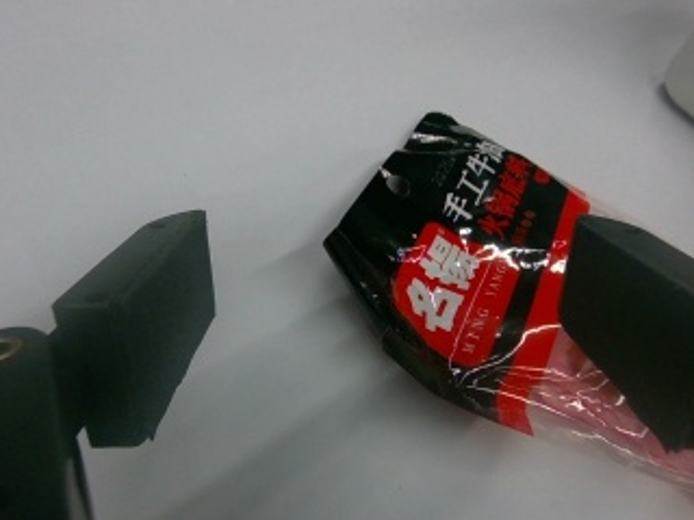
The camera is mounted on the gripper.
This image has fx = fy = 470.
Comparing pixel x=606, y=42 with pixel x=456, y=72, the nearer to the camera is pixel x=456, y=72.
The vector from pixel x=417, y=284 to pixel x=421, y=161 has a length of 51 millimeters.
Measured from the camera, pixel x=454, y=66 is 217 millimeters away.
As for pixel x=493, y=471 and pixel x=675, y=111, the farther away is pixel x=675, y=111.
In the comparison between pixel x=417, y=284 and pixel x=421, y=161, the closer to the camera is pixel x=417, y=284.
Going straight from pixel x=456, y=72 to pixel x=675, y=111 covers 123 millimeters.
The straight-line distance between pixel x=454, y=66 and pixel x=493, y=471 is 174 millimeters.
